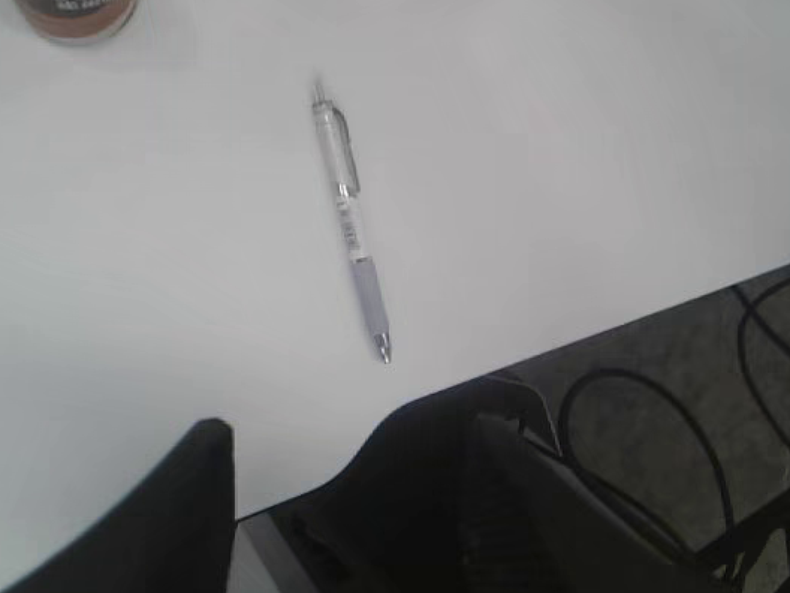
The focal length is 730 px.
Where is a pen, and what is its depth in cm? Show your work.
Position in the image: (352, 231)
Edge pixels: (319, 78), (388, 362)
Apparent size = √((388 − 319)² + (362 − 78)²) = 292 px
True size ≈ 15.2 cm
Depth = focal length × true size / apparent size = 730 × 15.2 / 292 = 38.0 cm
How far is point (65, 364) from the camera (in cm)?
34.0
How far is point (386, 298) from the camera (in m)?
0.39
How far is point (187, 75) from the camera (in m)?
0.37
